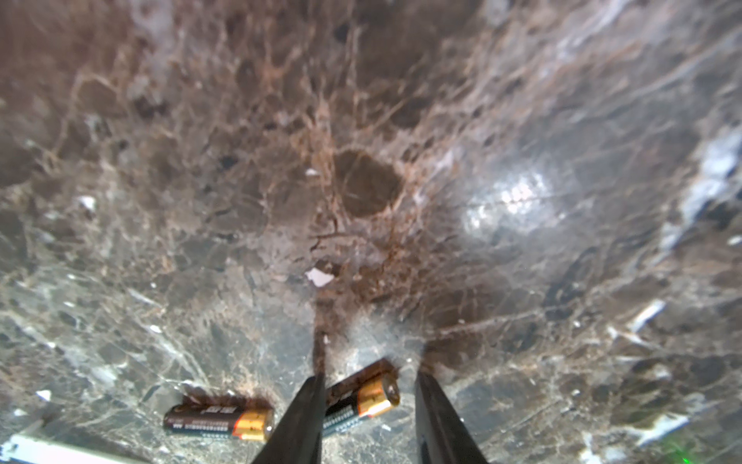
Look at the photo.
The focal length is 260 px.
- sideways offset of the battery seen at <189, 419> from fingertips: 71 mm to the left
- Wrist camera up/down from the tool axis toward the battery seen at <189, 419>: down
